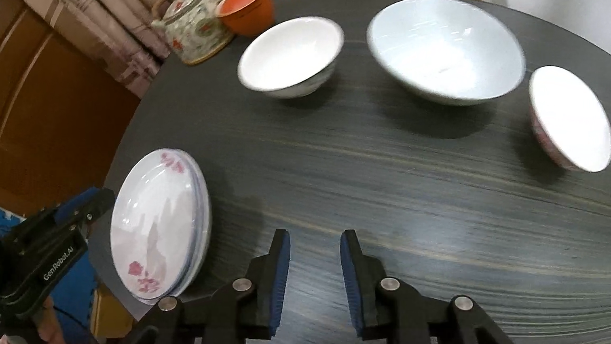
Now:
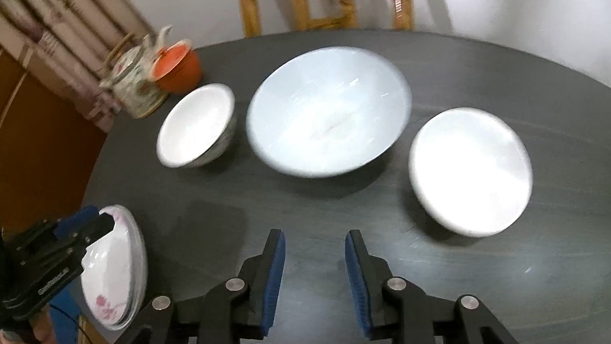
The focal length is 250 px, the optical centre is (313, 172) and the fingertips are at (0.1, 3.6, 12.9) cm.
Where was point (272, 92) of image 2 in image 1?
[390, 23]
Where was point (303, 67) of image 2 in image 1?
[415, 9]
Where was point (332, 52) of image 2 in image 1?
[443, 0]
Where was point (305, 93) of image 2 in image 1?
[422, 31]
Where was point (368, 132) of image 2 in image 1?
[489, 74]
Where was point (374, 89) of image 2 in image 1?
[488, 39]
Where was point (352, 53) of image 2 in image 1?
[463, 5]
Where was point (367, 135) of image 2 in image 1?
[488, 76]
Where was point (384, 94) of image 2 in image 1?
[499, 44]
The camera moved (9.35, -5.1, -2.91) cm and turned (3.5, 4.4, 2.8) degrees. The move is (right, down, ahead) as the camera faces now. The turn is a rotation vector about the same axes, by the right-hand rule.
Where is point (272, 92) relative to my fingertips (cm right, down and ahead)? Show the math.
Match in image 1: (390, 23)
Lens distortion: too large to triangulate
Estimated depth ≈ 25.3 cm
Right of the camera ≈ -4.3 cm
Down from the camera ≈ -8.5 cm
Offset = (right, down, depth) - fingertips = (-4.3, -8.5, 25.3) - (0.1, 3.6, 12.9) = (-4.4, -12.1, 12.4) cm
Is that point where the fingertips would close? no
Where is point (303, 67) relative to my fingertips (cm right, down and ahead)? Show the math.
Match in image 1: (415, 9)
Lens distortion: too large to triangulate
Estimated depth ≈ 25.7 cm
Right of the camera ≈ -1.1 cm
Down from the camera ≈ -11.5 cm
Offset = (right, down, depth) - fingertips = (-1.1, -11.5, 25.7) - (0.1, 3.6, 12.9) = (-1.2, -15.1, 12.8) cm
Is that point where the fingertips would close? no
